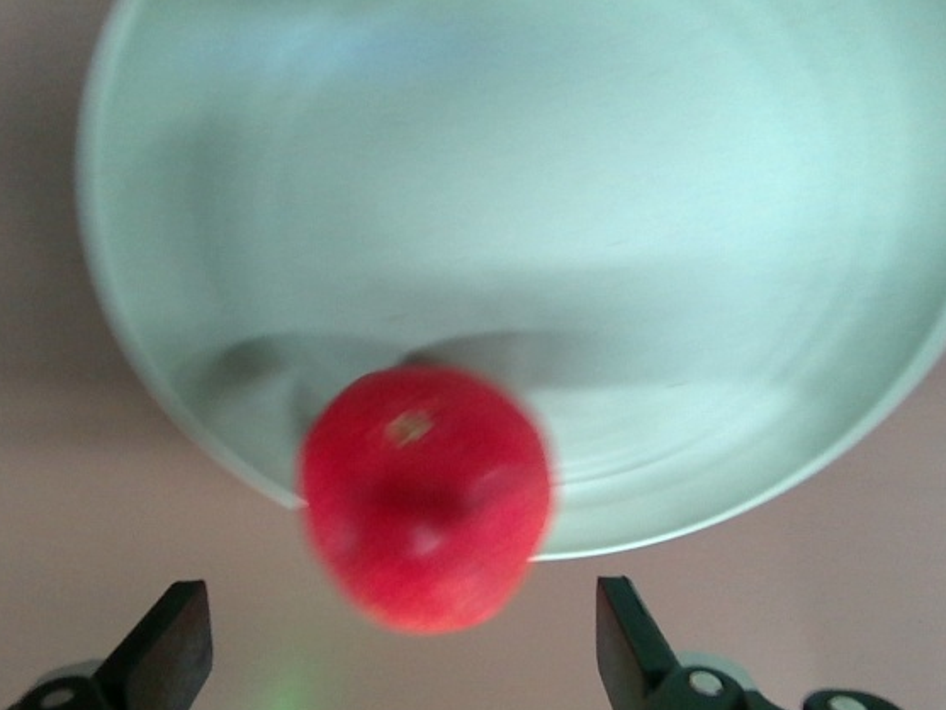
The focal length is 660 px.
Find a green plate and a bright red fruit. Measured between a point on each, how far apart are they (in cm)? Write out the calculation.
Green plate: at (579, 199), depth: about 18.0 cm
Bright red fruit: at (428, 498), depth: about 16.5 cm
Offset in the image plane: about 8.9 cm
Depth offset = 18.0 - 16.5 = 1.5 cm
Distance = sqrt(offset in the image plane^2 + depth offset^2) = sqrt(8.9^2 + 1.5^2) = 9.0 cm
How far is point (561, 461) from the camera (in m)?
0.240
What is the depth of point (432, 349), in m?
0.213
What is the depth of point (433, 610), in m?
0.174
